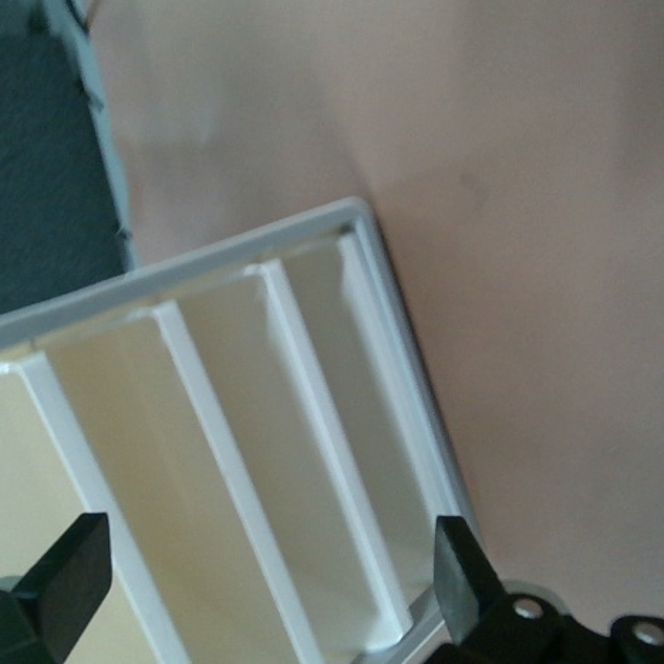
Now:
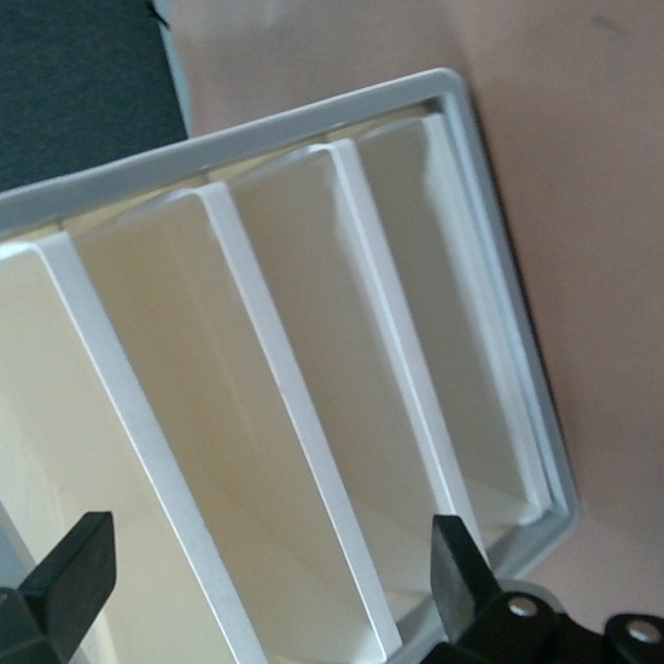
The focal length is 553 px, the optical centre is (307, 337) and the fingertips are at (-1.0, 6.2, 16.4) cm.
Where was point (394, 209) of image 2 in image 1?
[316, 313]
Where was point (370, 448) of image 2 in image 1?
[302, 518]
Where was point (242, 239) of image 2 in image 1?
[190, 347]
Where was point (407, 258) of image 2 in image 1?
[328, 353]
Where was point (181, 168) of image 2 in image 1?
[139, 293]
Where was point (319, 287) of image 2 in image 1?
[254, 382]
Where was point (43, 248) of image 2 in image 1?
[24, 368]
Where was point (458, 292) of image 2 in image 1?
[373, 378]
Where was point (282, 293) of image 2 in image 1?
[223, 389]
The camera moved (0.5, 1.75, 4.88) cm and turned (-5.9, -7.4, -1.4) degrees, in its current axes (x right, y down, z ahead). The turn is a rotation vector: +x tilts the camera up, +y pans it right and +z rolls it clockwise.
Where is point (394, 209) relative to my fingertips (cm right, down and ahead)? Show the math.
Same point in image 1: (316, 313)
Lens distortion: small
Corrected for the turn = (316, 313) rotated by (5.9, 7.4, 1.4) degrees = (390, 256)
Disparity in y = 256 - 209 = 47 px
Pixels from centre = 256 - 337 = -81 px
Depth = (focal length * move down - pixels from centre * move ahead) / disparity = (553 * 1.75 - (-81) * 4.88) / 47 = (967.75 - (-395.28)) / 47 = 1363.03 / 47 = 29.0 cm
Right of the camera = (x - centre x) * depth / focal length = (394 - 307) * 29.0 / 553 = 4.6 cm
Down from the camera = (y - centre y) * depth / focal length = (209 - 337) * 29.0 / 553 = -6.7 cm
Offset = (right, down, depth) - fingertips = (4.6, -6.7, 29.0) - (-1.0, 6.2, 16.4) = (5.6, -12.9, 12.6) cm
Between the fingers? no
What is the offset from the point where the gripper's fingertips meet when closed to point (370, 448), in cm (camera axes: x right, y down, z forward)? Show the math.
Same point in image 1: (302, 518)
Lens distortion: small, but the shift is too small to rely on once the turn is undone
Depth ~ 30.3 cm
Right of the camera = (x - centre x) * depth / focal length = (370 - 307) * 30.3 / 553 = 3.5 cm
Down from the camera = (y - centre y) * depth / focal length = (448 - 337) * 30.3 / 553 = 6.1 cm
Offset = (right, down, depth) - fingertips = (3.5, 6.1, 30.3) - (-1.0, 6.2, 16.4) = (4.5, -0.1, 13.9) cm
Between the fingers? no
